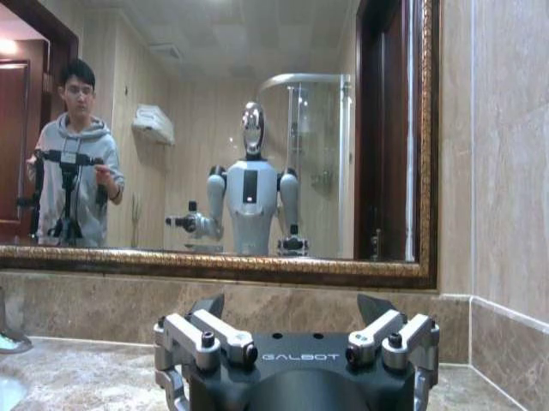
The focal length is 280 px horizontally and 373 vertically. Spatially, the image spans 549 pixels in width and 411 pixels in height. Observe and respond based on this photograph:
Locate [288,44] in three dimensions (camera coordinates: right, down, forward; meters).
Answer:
(0.124, -1.207, 2.681)

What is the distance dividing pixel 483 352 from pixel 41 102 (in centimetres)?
280.3

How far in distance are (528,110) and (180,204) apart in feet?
10.11

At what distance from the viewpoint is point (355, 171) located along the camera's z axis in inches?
70.93

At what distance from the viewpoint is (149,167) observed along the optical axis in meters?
2.85

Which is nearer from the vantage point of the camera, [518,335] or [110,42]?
[518,335]

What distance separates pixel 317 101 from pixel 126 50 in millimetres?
1705

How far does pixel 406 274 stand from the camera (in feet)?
2.17

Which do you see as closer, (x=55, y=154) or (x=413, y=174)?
(x=413, y=174)

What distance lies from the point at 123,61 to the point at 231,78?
1.18m

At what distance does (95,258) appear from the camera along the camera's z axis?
70.2cm

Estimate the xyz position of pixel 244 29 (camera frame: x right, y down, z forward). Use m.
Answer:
(-0.291, -1.253, 2.558)

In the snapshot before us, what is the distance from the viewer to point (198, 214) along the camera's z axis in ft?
4.64

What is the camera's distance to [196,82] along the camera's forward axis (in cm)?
328.6

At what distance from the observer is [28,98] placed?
6.904ft

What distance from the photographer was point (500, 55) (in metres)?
0.59

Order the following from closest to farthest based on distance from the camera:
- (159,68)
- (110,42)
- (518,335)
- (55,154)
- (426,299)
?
1. (518,335)
2. (426,299)
3. (55,154)
4. (110,42)
5. (159,68)

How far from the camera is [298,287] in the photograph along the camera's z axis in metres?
0.68

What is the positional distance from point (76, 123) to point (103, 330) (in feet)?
4.70

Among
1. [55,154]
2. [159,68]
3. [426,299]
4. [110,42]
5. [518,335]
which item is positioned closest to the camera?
[518,335]

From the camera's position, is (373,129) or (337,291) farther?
(373,129)

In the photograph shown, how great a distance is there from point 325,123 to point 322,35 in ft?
2.01

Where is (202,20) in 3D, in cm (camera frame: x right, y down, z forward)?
(-65.1, -127.7, 248.8)
